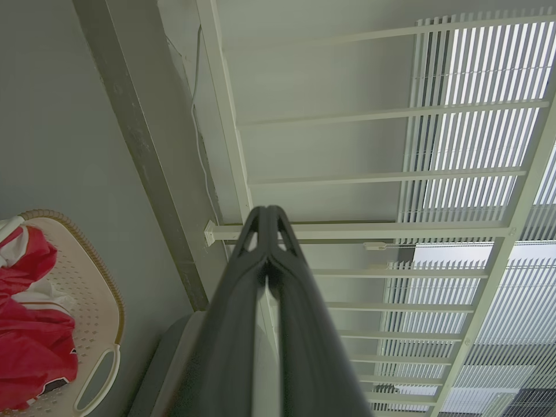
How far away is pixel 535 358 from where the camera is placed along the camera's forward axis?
140.5 cm

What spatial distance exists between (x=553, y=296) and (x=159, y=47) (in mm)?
1738

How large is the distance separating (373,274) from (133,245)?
0.856 m

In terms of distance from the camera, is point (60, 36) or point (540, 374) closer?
point (60, 36)

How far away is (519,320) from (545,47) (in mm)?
1124

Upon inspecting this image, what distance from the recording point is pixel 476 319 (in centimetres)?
108.6

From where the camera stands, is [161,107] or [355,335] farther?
[355,335]

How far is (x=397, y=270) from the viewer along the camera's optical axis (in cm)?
111.5

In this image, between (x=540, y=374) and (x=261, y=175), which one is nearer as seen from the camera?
(x=261, y=175)

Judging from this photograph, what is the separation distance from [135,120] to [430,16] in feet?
2.800

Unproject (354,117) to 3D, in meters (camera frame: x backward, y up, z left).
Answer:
(-0.757, 0.242, -0.203)

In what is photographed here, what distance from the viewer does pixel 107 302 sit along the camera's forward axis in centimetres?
47.3

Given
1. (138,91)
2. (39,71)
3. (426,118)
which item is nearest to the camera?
(39,71)

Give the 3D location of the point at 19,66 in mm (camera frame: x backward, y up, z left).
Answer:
(-425, 243, 442)

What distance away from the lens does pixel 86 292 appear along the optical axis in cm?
46.3

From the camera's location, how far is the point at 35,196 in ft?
1.497

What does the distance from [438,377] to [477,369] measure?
27.3cm

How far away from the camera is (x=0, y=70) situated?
1.288 ft

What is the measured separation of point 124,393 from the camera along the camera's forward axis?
2.181 ft

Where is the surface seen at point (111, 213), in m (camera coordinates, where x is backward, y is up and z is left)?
(-0.646, -0.012, 0.399)

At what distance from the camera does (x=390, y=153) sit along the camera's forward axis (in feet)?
3.423

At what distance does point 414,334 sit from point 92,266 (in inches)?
50.66

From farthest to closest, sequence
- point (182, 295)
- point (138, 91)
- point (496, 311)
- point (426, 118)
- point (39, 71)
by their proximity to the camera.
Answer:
1. point (496, 311)
2. point (182, 295)
3. point (426, 118)
4. point (138, 91)
5. point (39, 71)
